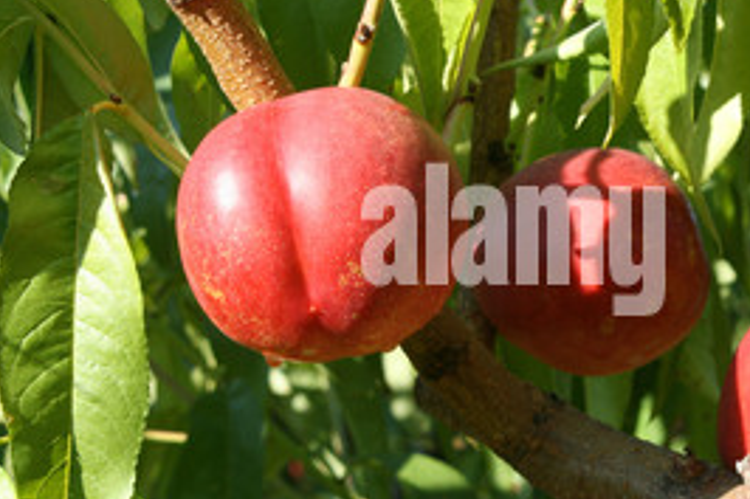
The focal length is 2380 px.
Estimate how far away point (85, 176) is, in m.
0.64
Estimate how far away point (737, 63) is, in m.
0.71
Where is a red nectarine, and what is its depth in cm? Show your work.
Location: (311, 224)
Opposite edges: (255, 348), (373, 91)
Apparent size = √((373 - 255)² + (348 - 91)²) = 283 px
Real size ≈ 7.2 cm
Depth = focal length × real size / apparent size = 2380 × 7.2 / 283 = 60.6 cm
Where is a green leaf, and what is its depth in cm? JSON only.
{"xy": [69, 339], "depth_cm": 62.8}
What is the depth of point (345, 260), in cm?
60.4
